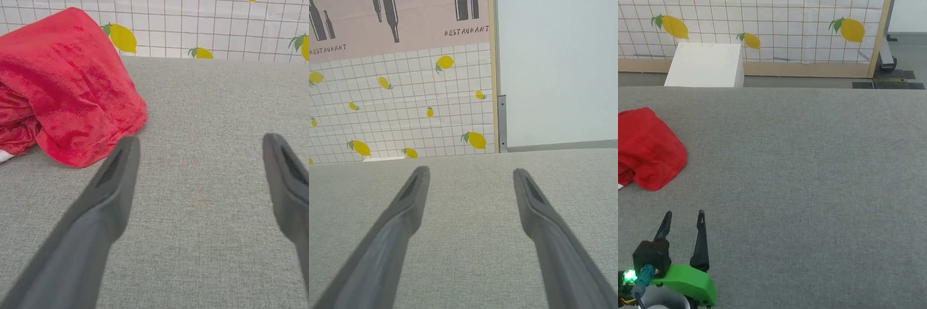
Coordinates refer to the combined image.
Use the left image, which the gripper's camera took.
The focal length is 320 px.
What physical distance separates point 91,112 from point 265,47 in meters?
0.792

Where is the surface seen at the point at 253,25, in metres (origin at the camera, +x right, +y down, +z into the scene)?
(0.287, -0.379, 0.857)

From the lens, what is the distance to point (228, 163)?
261 mm

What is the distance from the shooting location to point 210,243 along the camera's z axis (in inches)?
8.31

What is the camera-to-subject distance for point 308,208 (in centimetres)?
7.1

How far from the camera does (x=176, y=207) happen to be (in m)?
0.234

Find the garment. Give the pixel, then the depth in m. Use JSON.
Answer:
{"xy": [35, 86], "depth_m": 0.247}

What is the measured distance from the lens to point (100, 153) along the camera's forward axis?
0.274 metres

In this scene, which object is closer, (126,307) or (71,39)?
(126,307)

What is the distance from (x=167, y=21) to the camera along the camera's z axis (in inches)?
35.03

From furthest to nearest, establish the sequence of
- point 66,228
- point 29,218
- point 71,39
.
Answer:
point 71,39
point 29,218
point 66,228

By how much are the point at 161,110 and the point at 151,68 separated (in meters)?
0.121

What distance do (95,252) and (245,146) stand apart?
222 mm

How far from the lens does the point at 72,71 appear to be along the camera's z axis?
0.822ft

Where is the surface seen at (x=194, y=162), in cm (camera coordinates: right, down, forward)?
(3.4, 0.6, 26.4)

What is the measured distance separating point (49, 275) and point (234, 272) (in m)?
0.156

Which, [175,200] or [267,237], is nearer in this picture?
[267,237]

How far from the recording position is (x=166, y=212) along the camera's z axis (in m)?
0.230
